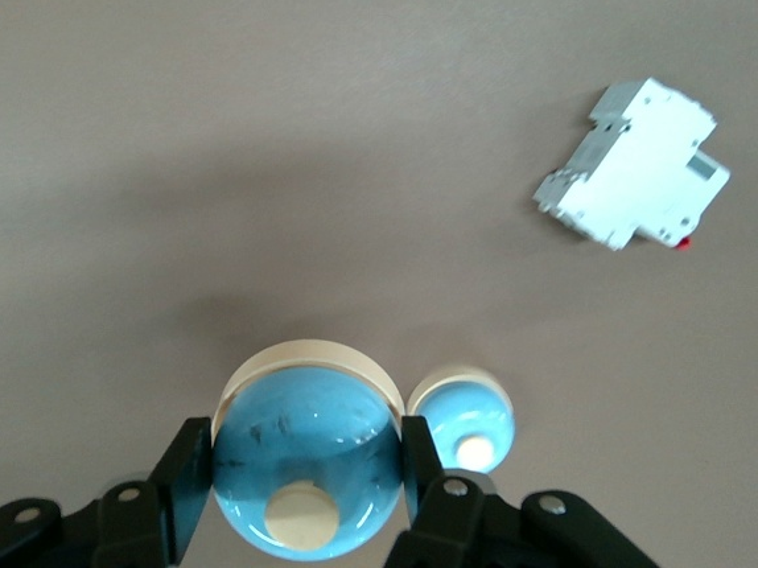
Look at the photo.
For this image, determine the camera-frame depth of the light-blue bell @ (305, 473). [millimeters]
130 mm.

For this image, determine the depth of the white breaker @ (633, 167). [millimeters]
250 mm.

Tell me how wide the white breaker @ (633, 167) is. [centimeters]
6.9 cm.

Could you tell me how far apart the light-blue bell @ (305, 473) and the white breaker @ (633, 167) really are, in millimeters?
218 mm.

